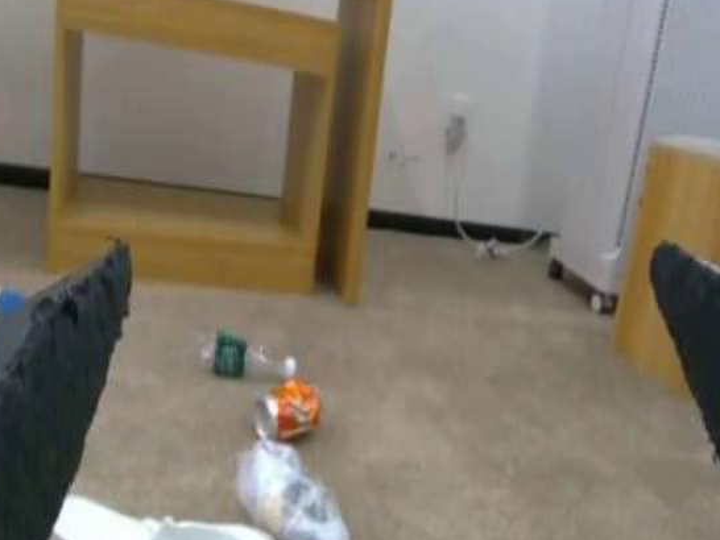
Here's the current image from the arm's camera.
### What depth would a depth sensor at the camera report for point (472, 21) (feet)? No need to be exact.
7 feet

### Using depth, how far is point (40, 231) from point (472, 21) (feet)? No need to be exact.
5 feet

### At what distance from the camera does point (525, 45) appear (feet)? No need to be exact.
7 feet

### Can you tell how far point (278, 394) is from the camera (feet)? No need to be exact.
3 feet

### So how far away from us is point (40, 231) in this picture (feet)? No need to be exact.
5 feet

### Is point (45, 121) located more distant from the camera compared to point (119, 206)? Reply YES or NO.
YES

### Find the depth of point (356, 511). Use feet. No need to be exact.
3 feet

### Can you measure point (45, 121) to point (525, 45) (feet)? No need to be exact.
5 feet

